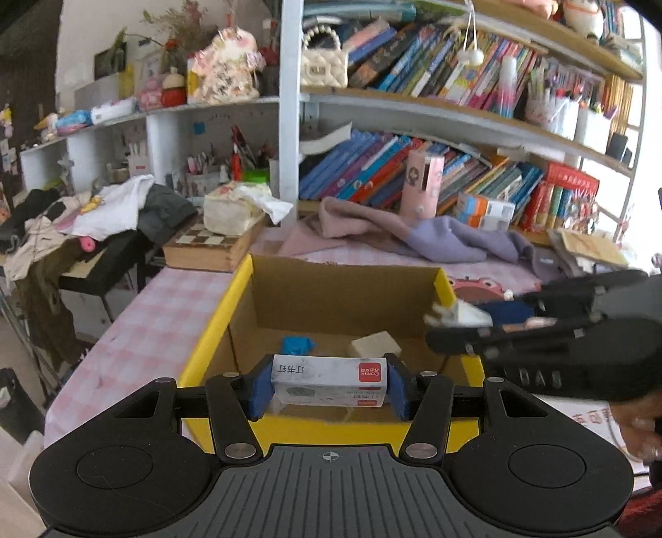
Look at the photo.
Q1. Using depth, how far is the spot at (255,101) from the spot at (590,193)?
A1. roughly 93.6 cm

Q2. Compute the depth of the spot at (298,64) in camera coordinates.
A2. roughly 50.7 cm

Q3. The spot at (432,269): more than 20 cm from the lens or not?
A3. yep

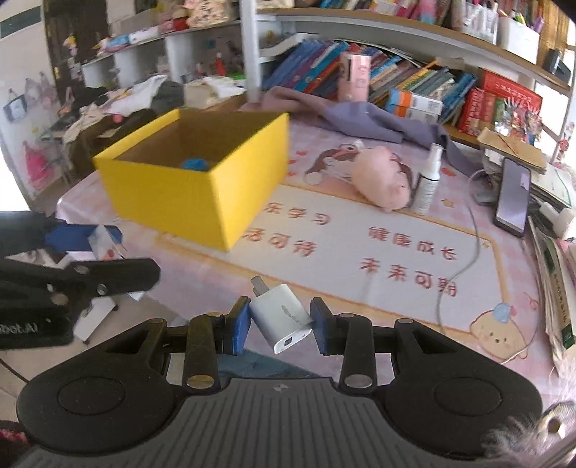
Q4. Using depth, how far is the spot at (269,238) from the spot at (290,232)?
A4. roughly 3.1 cm

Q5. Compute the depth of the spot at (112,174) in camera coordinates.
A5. roughly 32.8 cm

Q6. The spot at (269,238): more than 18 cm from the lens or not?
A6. yep

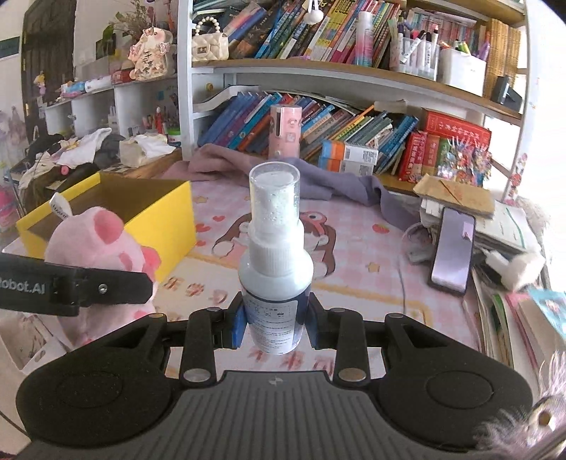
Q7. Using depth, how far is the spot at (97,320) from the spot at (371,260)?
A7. roughly 40.6 cm

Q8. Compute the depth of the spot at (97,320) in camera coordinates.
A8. roughly 11.0 cm

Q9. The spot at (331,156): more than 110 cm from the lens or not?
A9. nope

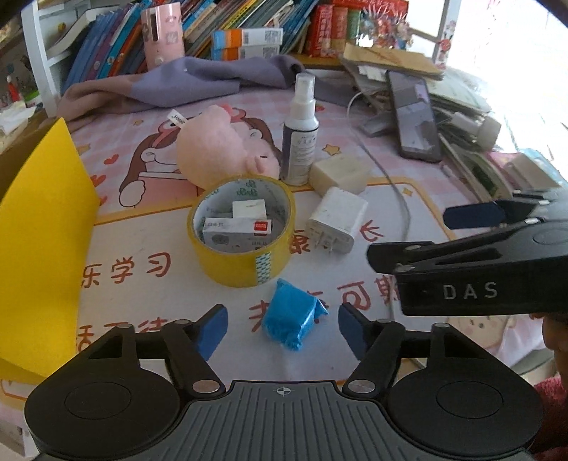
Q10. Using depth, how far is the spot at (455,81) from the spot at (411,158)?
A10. roughly 28.1 cm

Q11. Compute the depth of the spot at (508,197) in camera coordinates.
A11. roughly 25.5 cm

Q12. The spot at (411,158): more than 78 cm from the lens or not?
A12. nope

